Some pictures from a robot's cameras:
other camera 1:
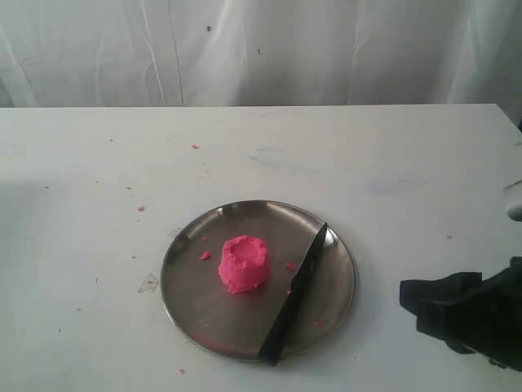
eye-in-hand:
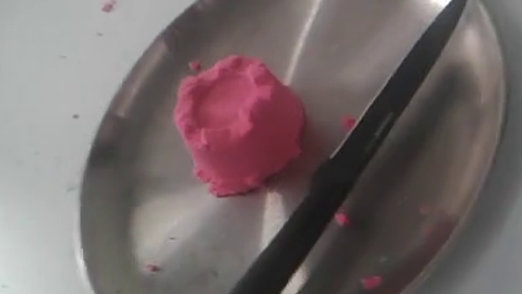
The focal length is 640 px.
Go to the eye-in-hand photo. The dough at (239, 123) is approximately 6.5 cm in width.
